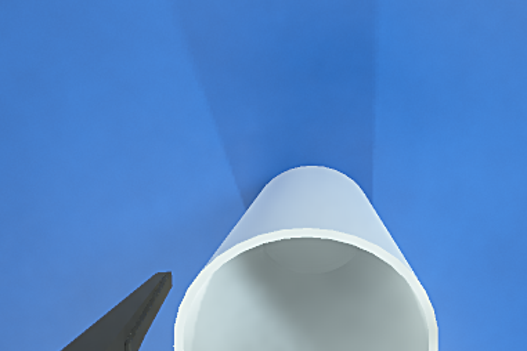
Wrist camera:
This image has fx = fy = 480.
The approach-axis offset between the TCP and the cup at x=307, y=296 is 3.1 inches.
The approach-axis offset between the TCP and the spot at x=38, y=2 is 3.7 inches.
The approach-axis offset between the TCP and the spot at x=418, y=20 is 3.8 inches.
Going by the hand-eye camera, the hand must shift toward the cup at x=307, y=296 down.
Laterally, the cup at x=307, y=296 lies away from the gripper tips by 0.7 inches to the left.
